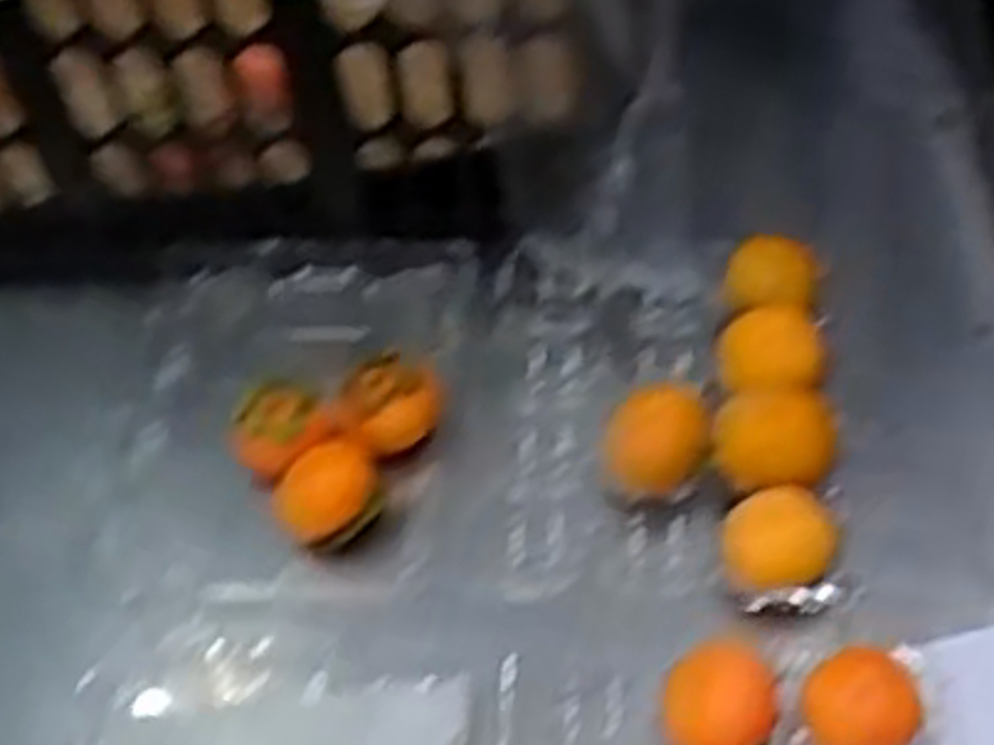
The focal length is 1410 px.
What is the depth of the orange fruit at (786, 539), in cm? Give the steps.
Opposite edges: (718, 538), (840, 538)
True span ≈ 5.3 cm
Apparent span = 840 − 718 = 122 px
Depth = focal length × true span ÷ apparent span = 1410 × 5.3 ÷ 122 = 61.3 cm
